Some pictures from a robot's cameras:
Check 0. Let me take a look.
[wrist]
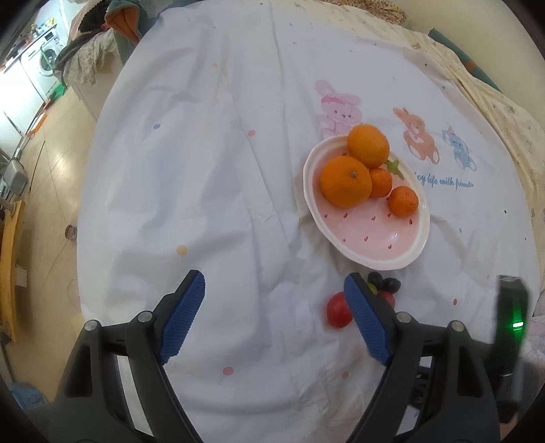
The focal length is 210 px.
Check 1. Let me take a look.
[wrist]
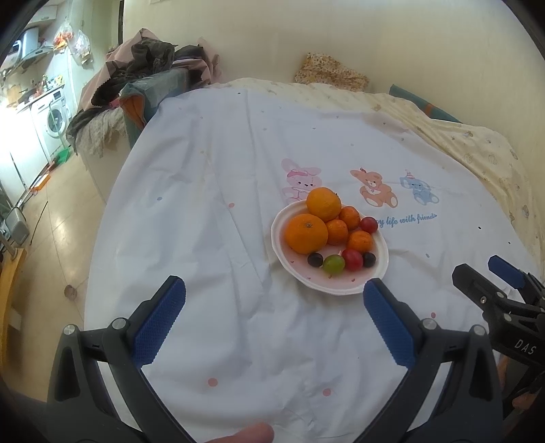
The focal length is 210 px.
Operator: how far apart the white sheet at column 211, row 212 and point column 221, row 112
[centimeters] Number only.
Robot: 40.4
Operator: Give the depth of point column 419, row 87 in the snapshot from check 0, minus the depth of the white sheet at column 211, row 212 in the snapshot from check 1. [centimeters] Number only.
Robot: 7.0
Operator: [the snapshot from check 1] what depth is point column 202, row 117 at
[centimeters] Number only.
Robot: 54.3
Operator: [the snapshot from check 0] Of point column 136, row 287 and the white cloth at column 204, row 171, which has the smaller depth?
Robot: point column 136, row 287
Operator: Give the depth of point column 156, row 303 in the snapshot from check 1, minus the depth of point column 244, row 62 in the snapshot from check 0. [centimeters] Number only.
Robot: -22.4
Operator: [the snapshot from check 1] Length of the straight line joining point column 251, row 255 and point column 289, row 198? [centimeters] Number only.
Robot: 14.8
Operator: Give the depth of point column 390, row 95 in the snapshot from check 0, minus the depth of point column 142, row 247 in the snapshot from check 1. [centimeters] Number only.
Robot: 9.4
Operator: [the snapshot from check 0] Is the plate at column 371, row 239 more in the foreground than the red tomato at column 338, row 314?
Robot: no
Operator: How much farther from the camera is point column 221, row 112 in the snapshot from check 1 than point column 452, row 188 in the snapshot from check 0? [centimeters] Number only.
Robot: 28.4
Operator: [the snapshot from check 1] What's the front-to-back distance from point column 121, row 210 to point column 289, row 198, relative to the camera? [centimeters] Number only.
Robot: 10.3
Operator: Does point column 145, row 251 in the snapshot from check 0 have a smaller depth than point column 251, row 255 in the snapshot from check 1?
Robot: yes
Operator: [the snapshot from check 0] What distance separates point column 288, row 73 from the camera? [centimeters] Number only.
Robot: 31.1
